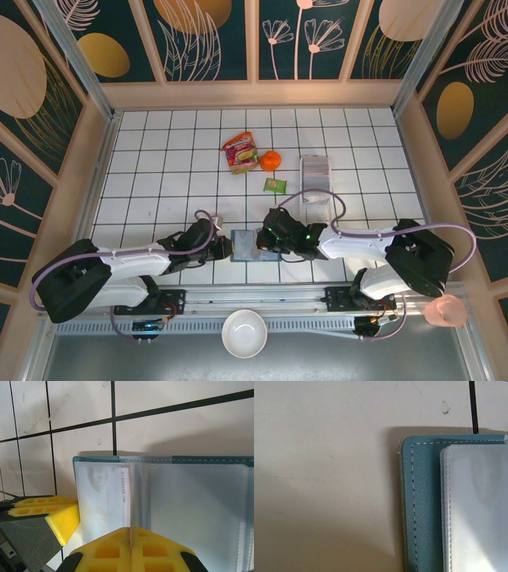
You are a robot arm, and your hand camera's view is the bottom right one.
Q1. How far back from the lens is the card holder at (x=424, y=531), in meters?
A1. 0.09 meters

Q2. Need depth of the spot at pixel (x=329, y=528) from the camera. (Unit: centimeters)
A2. 8 centimeters

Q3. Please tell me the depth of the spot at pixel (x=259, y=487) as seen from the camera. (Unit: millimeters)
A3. 70 millimeters

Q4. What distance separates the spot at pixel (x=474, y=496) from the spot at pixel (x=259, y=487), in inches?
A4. 3 inches

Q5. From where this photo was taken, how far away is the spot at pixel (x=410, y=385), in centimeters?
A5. 9 centimeters

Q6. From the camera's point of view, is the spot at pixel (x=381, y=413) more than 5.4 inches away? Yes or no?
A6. No

